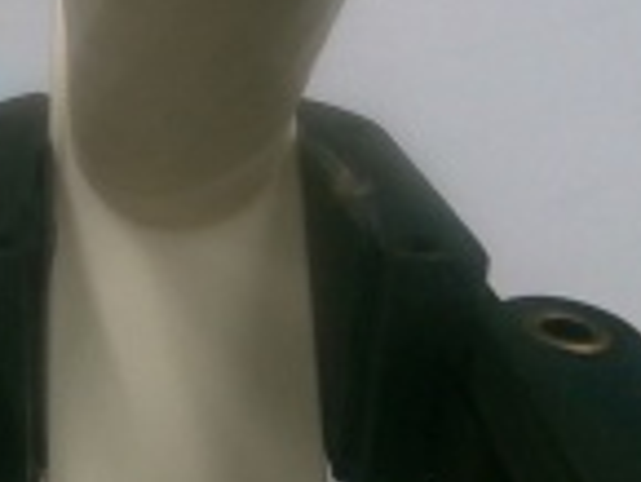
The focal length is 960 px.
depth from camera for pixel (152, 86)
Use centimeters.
roughly 8.0 cm
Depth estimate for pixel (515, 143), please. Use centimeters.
roughly 31.9 cm
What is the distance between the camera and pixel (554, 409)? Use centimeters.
roughly 7.0 cm
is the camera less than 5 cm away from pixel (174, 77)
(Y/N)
N
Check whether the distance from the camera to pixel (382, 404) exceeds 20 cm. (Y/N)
N
